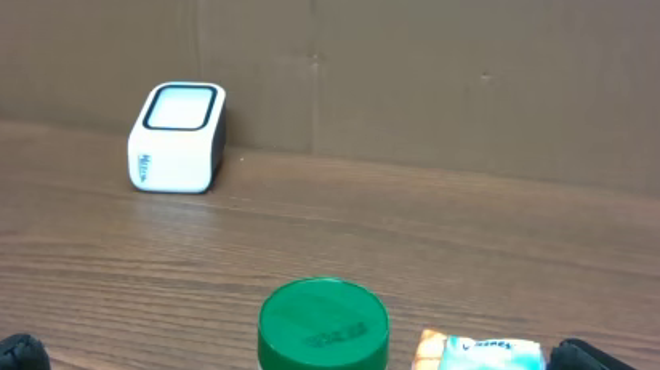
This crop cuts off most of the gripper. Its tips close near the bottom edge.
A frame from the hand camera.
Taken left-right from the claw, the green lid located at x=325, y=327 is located 11 mm to the right.
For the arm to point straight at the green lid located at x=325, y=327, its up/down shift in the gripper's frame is 103 mm down.
